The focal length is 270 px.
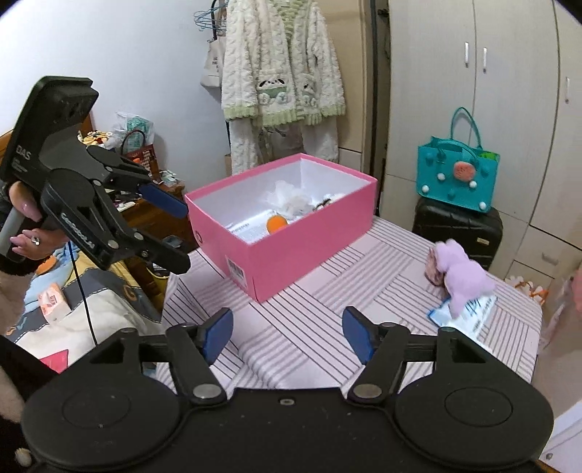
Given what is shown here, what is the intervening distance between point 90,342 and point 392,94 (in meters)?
1.36

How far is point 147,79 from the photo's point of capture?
1.08 m

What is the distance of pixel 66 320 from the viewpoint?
629mm

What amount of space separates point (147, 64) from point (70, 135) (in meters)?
1.35

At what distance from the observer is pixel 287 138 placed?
4.800 ft

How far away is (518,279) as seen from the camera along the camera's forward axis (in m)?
0.90

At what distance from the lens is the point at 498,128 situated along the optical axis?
69.7cm

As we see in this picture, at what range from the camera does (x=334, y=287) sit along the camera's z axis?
0.41 meters

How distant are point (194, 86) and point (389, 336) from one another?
5.375ft

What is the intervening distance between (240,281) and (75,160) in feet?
0.93

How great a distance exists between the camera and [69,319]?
0.63 m

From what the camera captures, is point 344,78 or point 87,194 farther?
point 344,78

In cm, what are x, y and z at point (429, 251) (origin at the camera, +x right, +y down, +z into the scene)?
(23.9, -0.2, 40.6)

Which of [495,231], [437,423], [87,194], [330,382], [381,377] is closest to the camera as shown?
[437,423]

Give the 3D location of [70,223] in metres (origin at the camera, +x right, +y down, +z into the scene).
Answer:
(-0.138, -0.018, 0.131)

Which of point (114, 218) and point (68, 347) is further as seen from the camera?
point (68, 347)

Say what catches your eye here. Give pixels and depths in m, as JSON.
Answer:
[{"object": "open pink cardboard box", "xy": [291, 251], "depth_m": 0.383}, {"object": "striped grey-and-pink cloth-covered desk", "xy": [302, 328], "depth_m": 0.355}, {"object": "blue-and-white tissue packet", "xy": [469, 309], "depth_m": 0.325}, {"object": "fluffy lilac plush toy", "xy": [464, 278], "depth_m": 0.313}]

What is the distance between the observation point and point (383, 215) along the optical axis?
4.106 ft
